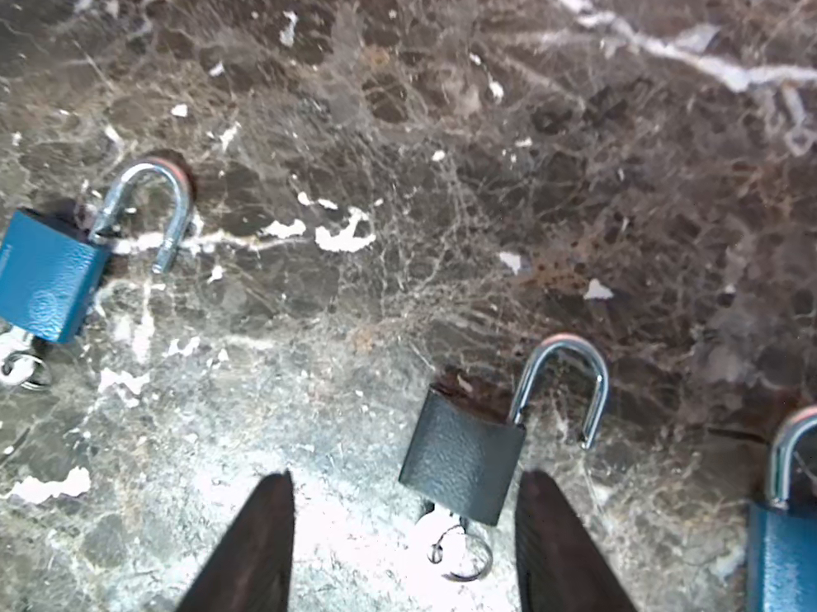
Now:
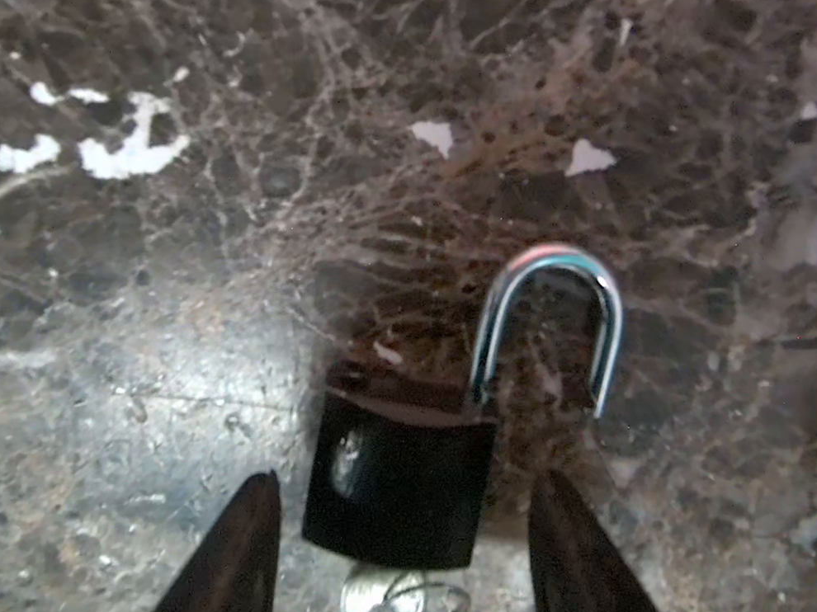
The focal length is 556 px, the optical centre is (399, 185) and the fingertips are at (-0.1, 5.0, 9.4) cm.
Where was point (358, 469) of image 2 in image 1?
[438, 438]
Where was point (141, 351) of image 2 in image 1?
[321, 352]
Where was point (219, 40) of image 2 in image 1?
[403, 188]
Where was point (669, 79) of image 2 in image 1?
[648, 255]
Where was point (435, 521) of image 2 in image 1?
[479, 486]
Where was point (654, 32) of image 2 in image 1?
[641, 228]
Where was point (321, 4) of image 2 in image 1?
[460, 180]
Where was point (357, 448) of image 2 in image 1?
[440, 424]
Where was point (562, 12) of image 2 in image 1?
[590, 208]
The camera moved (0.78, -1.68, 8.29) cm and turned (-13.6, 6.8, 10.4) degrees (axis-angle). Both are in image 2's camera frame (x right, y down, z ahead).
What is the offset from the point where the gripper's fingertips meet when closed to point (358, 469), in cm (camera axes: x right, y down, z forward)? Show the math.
Same point in image 1: (438, 438)
Lens distortion: small
Without the rotation = (438, 438) rotated by (13.6, -6.8, -10.4) degrees = (402, 287)
Disparity in y = 287 - 469 = -182 px
Pixels from centre = 287 - 185 = 102 px
Depth = (focal length * move down - pixels from centre * move ahead) / disparity = (556 * (-1.68) - 102 * 8.29) / (-182) = (-934.08 - 845.58) / (-182) = -1779.66 / (-182) = 9.8 cm
Right of the camera: about -0.7 cm
Down from the camera: about 4.7 cm
Offset = (right, down, depth) - fingertips = (-0.7, 4.7, 9.8) - (-0.1, 5.0, 9.4) = (-0.6, -0.3, 0.4) cm
Would closing now pinch that exact spot? yes
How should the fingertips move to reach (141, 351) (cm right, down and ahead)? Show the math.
Same point in image 1: (321, 352)
Lens distortion: small
Without the rotation = (321, 352) rotated by (13.6, -6.8, -10.4) degrees = (277, 235)
Disparity in x = 277 - 141 = 136 px
Pixels from centre = 277 - 399 = -122 px
Depth = (focal length * move right - pixels from centre * move ahead) / disparity = (556 * 0.78 - (-122) * 8.29) / 136 = (433.68 - (-1011.38)) / 136 = 1445.06 / 136 = 10.6 cm
Right of the camera: about -4.9 cm
Down from the camera: about 3.0 cm
Offset = (right, down, depth) - fingertips = (-4.9, 3.0, 10.6) - (-0.1, 5.0, 9.4) = (-4.8, -2.0, 1.2) cm
Would closing now pinch that exact spot? no
